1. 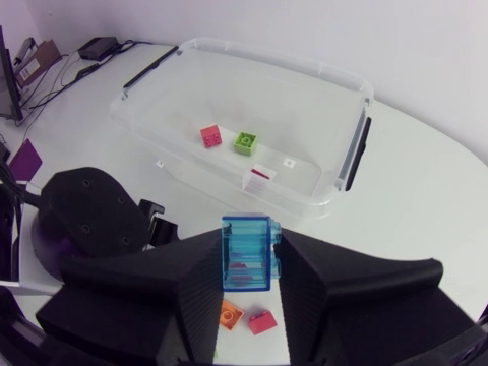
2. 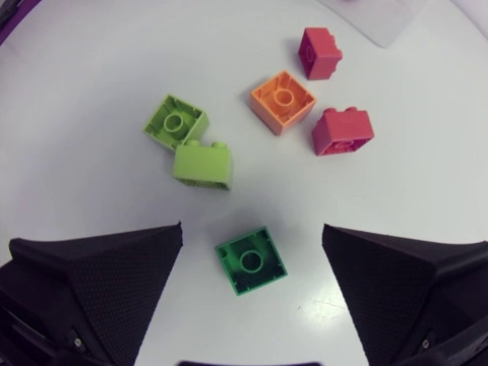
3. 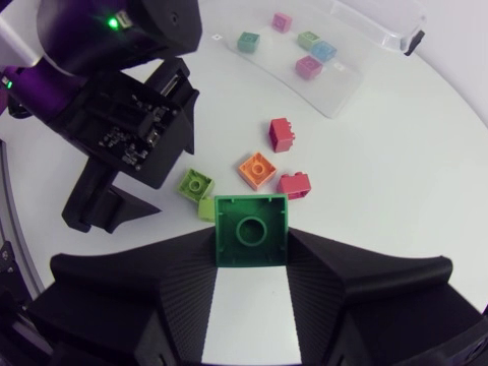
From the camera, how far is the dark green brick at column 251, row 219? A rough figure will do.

about 10 centimeters

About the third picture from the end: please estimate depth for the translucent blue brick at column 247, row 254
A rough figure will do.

about 10 centimeters

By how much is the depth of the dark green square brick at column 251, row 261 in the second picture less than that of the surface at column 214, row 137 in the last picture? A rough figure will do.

17 centimeters

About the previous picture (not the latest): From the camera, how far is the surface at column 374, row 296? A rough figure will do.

about 6 centimeters

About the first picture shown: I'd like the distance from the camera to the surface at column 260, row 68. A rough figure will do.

about 28 centimeters

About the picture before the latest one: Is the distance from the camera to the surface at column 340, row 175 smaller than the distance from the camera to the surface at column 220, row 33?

yes

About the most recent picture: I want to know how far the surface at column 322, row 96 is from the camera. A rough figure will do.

about 31 centimeters

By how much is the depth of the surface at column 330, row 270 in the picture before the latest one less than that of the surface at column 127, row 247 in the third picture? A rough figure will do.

11 centimeters

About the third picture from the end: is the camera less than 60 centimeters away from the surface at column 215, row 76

yes

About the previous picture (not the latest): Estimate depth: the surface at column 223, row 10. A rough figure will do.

about 18 centimeters

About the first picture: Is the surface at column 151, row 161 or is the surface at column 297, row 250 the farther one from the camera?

the surface at column 151, row 161

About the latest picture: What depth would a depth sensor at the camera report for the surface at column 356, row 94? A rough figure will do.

about 33 centimeters

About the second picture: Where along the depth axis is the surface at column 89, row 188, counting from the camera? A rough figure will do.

about 16 centimeters

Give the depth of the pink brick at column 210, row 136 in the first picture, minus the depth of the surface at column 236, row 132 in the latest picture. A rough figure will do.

9 centimeters

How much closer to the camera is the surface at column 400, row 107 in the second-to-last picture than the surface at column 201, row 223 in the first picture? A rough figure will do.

19 centimeters

